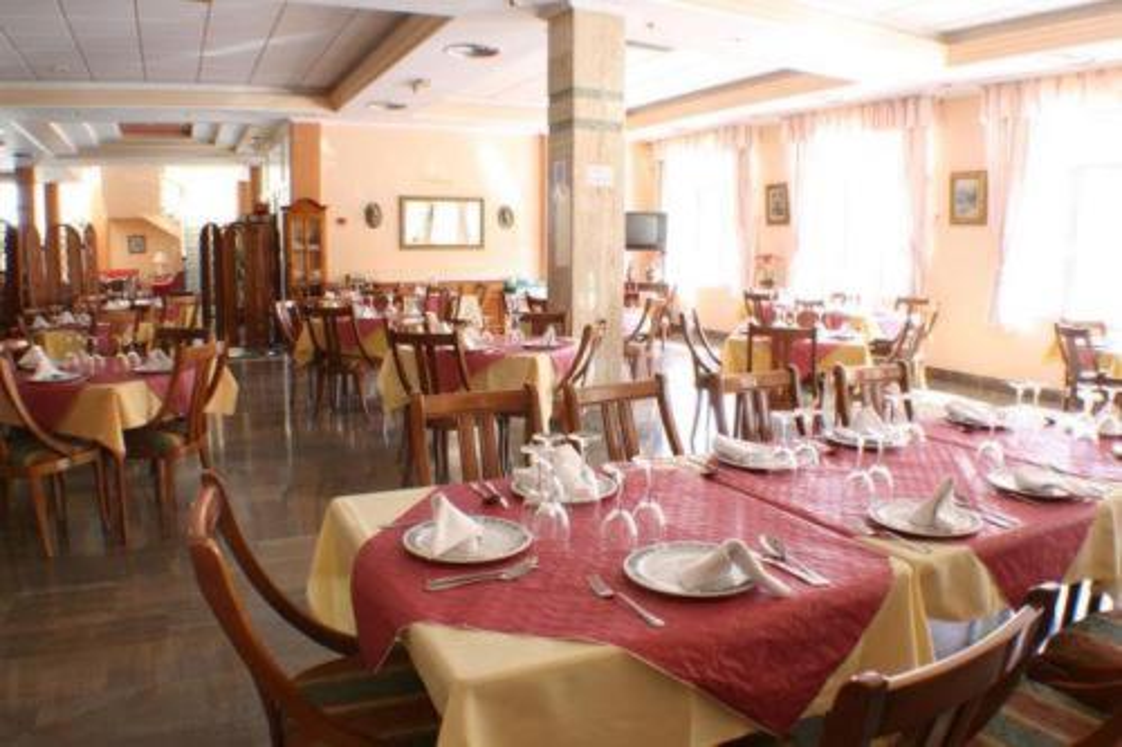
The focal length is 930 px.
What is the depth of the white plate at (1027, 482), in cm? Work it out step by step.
Endpoints: (985, 475), (1080, 494)
Actual span ≈ 25.4 cm
Span in pixels = √((1080 - 985)² + (494 - 475)²) = 97 px
Distance = focal length × actual span / span in pixels = 930 × 25.4 / 97 = 243.5 cm
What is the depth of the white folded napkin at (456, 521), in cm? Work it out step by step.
Endpoints: (441, 492), (441, 556)
Actual span ≈ 13.8 cm
Span in pixels = 556 - 492 = 64 px
Distance = focal length × actual span / span in pixels = 930 × 13.8 / 64 = 200.5 cm
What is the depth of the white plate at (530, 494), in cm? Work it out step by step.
Endpoints: (510, 492), (616, 486)
Actual span ≈ 27.9 cm
Span in pixels = √((616 - 510)² + (492 - 486)²) = 106 px
Distance = focal length × actual span / span in pixels = 930 × 27.9 / 106 = 244.8 cm
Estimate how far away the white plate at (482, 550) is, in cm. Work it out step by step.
Endpoints: (400, 540), (533, 540)
Actual span ≈ 29.3 cm
Span in pixels = 533 - 400 = 133 px
Distance = focal length × actual span / span in pixels = 930 × 29.3 / 133 = 204.9 cm
